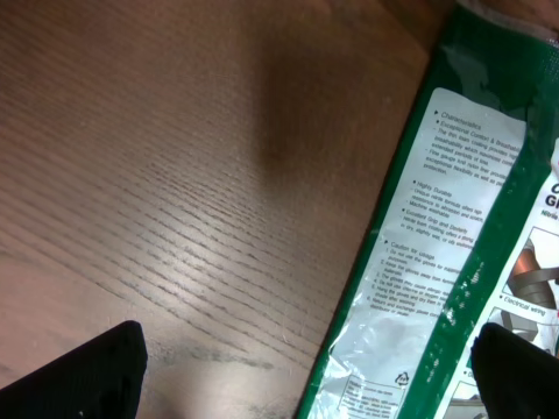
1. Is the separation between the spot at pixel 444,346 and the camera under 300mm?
Yes
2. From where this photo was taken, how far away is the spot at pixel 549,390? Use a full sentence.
The spot at pixel 549,390 appears at a camera distance of 62mm.
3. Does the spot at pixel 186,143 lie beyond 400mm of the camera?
No
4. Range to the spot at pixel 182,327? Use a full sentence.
By my estimate, the spot at pixel 182,327 is 214mm from the camera.
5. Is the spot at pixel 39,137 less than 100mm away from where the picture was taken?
No
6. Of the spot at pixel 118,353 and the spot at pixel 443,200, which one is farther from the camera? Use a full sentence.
Given the spot at pixel 443,200 and the spot at pixel 118,353, the farther one from the lens is the spot at pixel 443,200.
